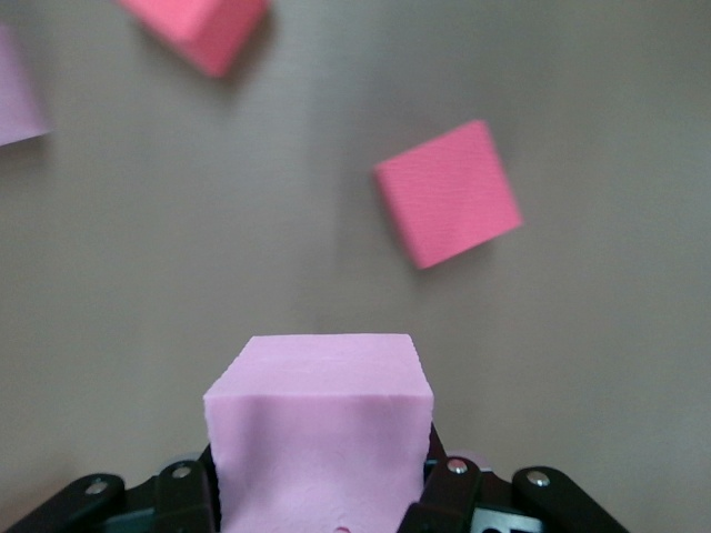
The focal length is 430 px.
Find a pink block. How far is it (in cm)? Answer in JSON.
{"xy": [319, 419], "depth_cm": 11.9}
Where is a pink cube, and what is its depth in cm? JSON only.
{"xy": [206, 30], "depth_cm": 22.0}
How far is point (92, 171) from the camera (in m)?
0.268
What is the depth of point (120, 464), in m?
0.298
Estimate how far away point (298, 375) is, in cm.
12.9
